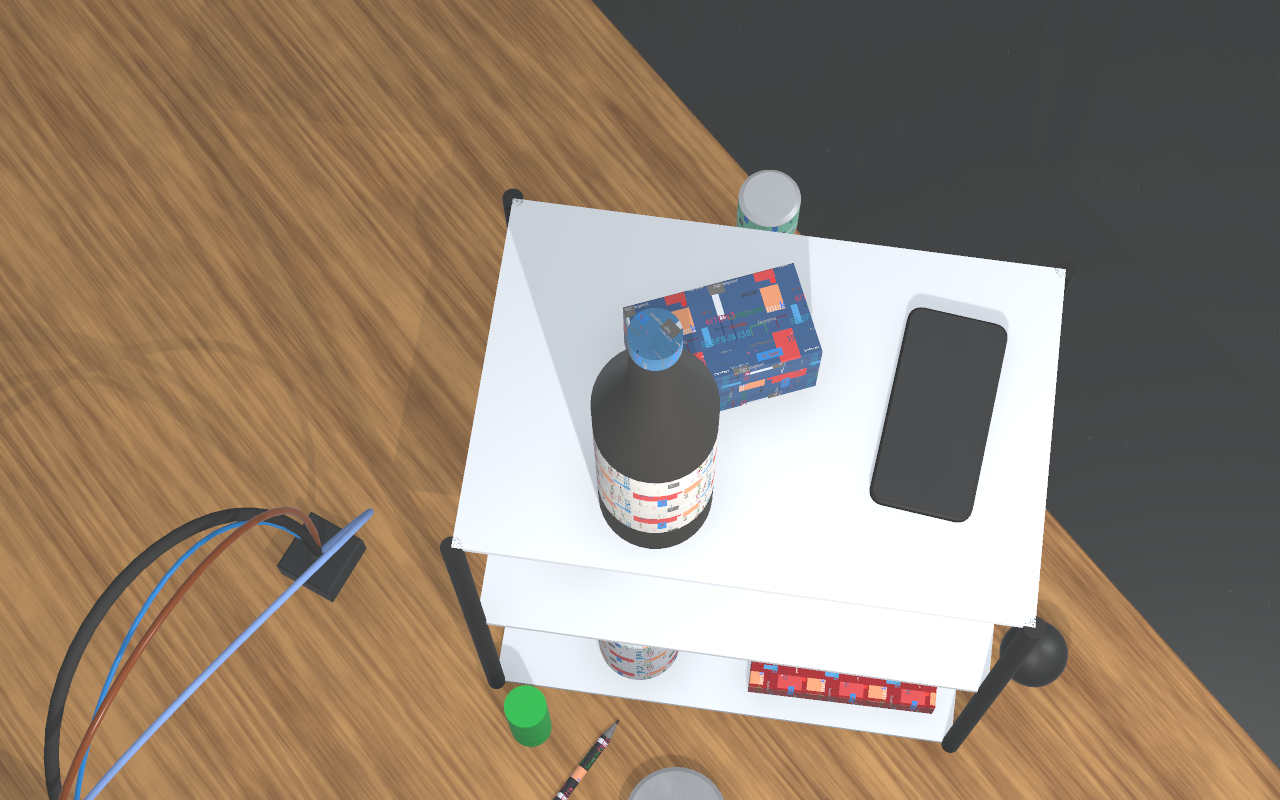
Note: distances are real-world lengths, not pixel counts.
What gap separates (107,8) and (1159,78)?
5.057 ft

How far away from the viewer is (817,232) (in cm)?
292.4

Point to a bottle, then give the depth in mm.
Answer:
(655,435), 1238 mm

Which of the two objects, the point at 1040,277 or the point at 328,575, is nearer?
the point at 1040,277

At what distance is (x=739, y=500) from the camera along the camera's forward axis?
4.738 ft

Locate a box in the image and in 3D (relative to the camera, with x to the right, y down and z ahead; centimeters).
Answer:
[747,334], at (7.0, -4.2, 140.9)

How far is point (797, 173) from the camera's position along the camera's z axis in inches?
116.23

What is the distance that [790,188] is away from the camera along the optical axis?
6.052 ft

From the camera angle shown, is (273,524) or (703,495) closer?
(703,495)

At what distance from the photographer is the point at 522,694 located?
1751mm

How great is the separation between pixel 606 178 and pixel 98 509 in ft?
1.781

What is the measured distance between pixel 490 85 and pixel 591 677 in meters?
0.570

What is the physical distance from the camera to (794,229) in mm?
1876

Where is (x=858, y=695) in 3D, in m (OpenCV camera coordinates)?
(0.182, 0.246, 1.807)

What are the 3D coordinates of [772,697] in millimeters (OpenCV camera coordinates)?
(112, 251, 1833)

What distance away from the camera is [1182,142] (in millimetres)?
2963

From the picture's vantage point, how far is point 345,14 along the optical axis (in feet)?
6.736

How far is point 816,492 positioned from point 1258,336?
62.78 inches

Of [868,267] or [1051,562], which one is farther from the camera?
[1051,562]
